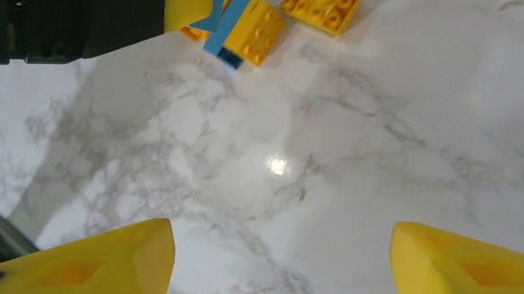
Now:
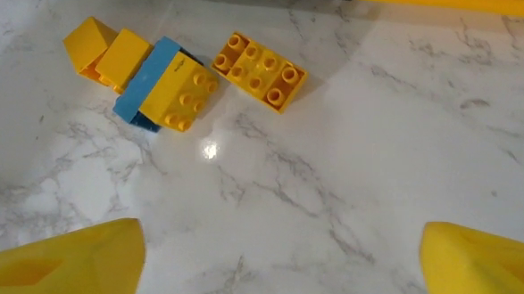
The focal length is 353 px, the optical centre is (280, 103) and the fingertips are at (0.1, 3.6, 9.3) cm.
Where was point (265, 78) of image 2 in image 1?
[324, 7]
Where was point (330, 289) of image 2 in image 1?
[388, 171]
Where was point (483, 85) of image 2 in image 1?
out of view
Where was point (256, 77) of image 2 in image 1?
[317, 7]
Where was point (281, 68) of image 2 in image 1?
out of view
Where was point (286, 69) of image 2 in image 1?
out of view
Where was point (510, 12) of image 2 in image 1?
out of view
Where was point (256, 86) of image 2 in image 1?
[317, 14]
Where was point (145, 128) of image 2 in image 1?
[227, 64]
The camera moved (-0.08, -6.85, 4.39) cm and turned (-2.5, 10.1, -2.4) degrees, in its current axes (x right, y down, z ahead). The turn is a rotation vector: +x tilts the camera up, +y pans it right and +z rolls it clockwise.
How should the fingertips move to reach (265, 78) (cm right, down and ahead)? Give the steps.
Same point in image 1: (324, 7)
Lens distortion: small
With the camera's turn undone = (324, 7) rotated by (2.5, -10.1, 2.4) degrees = (266, -8)
Disparity in y = -8 - 78 = -86 px
Pixels from centre = -8 - 103 = -111 px
Depth = (focal length * move down - pixels from centre * move ahead) / disparity = (353 * (-6.85) - (-111) * 4.39) / (-86) = (-2418.05 - (-487.29)) / (-86) = -1930.76 / (-86) = 22.5 cm
Right of the camera = (x - centre x) * depth / focal length = (265 - 280) * 22.5 / 353 = -1.0 cm
Down from the camera = (y - centre y) * depth / focal length = (78 - 103) * 22.5 / 353 = -1.6 cm
From the fingertips = (right, down, depth) - fingertips = (-1.0, -1.6, 22.5) - (0.1, 3.6, 9.3) = (-1.1, -5.2, 13.2) cm
Is that point where the fingertips would close? no
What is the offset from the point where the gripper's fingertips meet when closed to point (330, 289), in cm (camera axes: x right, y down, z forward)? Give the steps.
Same point in image 1: (388, 171)
Lens distortion: small
With the camera's turn undone = (388, 171) rotated by (2.5, -10.1, 2.4) degrees = (320, 156)
Disparity in y = 156 - 289 = -133 px
Pixels from centre = 156 - 103 = 53 px
Depth = (focal length * move down - pixels from centre * move ahead) / disparity = (353 * (-6.85) - 53 * 4.39) / (-133) = (-2418.05 - 232.67) / (-133) = -2650.72 / (-133) = 19.9 cm
Right of the camera = (x - centre x) * depth / focal length = (330 - 280) * 19.9 / 353 = 2.8 cm
Down from the camera = (y - centre y) * depth / focal length = (289 - 103) * 19.9 / 353 = 10.5 cm
From the fingertips = (right, down, depth) - fingertips = (2.8, 10.5, 19.9) - (0.1, 3.6, 9.3) = (2.7, 6.9, 10.6) cm
Is that point where the fingertips would close? no
